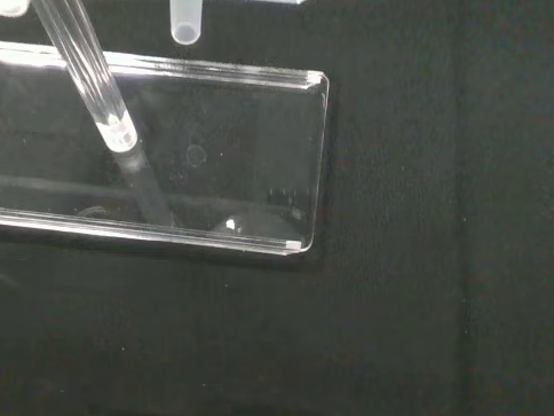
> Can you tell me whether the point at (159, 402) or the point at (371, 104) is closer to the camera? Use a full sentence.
Of the two, the point at (159, 402) and the point at (371, 104), the one nearest the camera is the point at (159, 402).
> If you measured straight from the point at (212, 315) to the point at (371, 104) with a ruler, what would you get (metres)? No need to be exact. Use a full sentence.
The segment joining the point at (212, 315) and the point at (371, 104) has a length of 0.13 m.
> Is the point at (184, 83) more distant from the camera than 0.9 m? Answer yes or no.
no
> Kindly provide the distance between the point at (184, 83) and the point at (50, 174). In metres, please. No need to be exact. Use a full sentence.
The 3D distance between the point at (184, 83) and the point at (50, 174) comes to 0.08 m.
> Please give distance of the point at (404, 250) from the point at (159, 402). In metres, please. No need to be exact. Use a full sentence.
The segment joining the point at (404, 250) and the point at (159, 402) has a length of 0.13 m.
